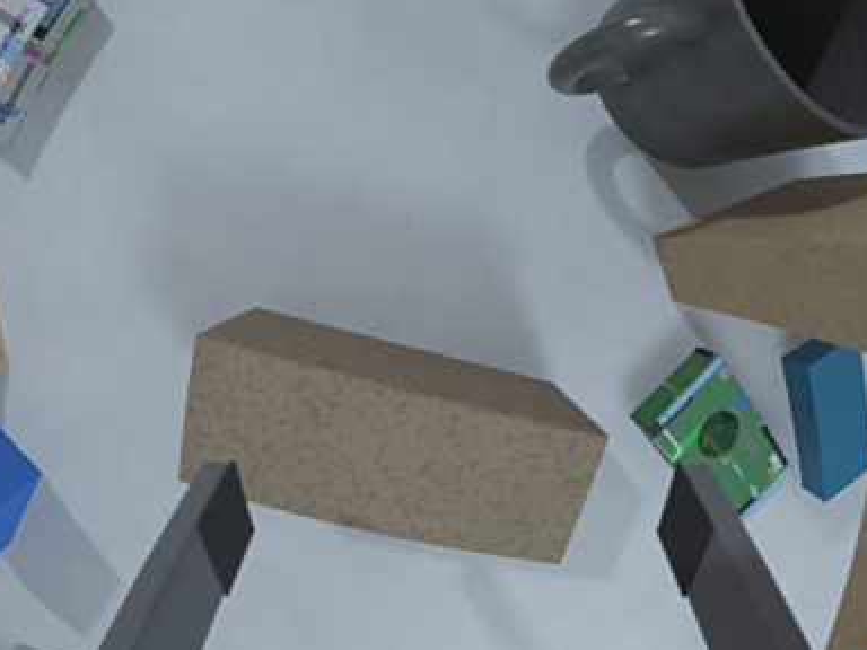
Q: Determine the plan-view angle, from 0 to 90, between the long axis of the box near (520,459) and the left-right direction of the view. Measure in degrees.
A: 15
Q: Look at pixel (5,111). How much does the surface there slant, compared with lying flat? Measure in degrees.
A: 90
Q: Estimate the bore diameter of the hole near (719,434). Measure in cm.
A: 2
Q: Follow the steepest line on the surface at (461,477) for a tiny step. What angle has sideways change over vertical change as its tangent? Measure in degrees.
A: 90
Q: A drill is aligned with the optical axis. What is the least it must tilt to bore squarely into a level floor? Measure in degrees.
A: 9
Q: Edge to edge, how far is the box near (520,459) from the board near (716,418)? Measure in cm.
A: 4
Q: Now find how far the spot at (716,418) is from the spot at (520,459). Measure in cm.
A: 12
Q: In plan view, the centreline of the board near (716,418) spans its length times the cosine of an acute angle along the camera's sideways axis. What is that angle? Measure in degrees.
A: 46
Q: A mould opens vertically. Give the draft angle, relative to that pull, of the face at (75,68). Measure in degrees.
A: 90
